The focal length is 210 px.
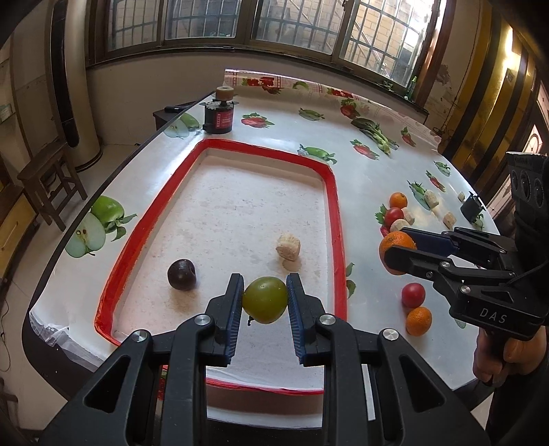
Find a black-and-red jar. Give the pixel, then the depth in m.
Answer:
(220, 118), 0.359 m

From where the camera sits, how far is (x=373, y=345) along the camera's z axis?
0.214ft

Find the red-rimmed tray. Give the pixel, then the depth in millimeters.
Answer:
(329,172), 303 millimeters

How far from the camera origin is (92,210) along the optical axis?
0.638 feet

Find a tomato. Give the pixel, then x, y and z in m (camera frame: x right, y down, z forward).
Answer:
(413,295), at (0.174, 0.082, 0.189)

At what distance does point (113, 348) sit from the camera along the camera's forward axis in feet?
0.418

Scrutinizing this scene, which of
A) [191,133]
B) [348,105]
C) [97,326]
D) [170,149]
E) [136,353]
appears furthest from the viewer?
[348,105]

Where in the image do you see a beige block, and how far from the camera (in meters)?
(288,246), 0.208 meters

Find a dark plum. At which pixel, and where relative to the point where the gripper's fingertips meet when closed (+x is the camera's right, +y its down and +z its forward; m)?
(182,274), offset (-0.070, 0.008, 0.039)

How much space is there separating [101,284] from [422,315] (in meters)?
0.345

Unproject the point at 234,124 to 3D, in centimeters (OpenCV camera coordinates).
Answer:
(-6.4, -22.1, 42.3)

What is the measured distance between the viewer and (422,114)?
1075 millimetres

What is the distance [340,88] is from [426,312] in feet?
4.636

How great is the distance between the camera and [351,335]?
0.225 ft

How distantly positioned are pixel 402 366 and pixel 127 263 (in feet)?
0.702

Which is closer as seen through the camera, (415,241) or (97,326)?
(97,326)

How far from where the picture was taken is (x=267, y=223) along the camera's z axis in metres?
0.251

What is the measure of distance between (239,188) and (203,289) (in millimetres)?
148

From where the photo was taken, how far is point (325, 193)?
11.82 inches

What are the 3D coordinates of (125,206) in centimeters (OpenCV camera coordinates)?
(-17.6, -2.4, 22.7)

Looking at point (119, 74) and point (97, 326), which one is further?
point (119, 74)

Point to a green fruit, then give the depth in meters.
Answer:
[265,298], 0.110 meters

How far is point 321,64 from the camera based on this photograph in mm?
1015
